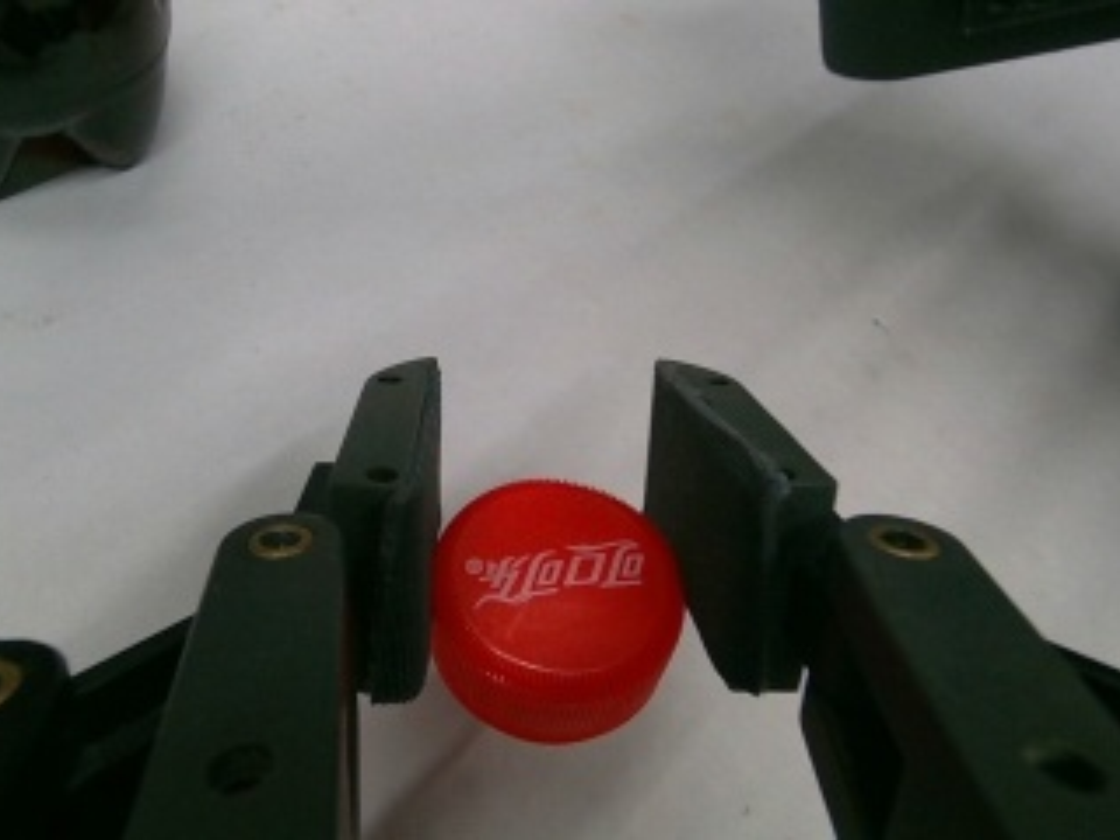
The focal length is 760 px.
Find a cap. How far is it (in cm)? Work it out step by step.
Pixel: (554, 610)
Edges: (558, 481), (558, 743)
Apparent size = 743 - 481 = 262 px
Real size ≈ 3.1 cm
Distance from the camera = focal length × real size / apparent size = 760 × 3.1 / 262 = 9.0 cm
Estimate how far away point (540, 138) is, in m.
0.180
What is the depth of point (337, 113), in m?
0.168
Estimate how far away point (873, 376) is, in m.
0.167
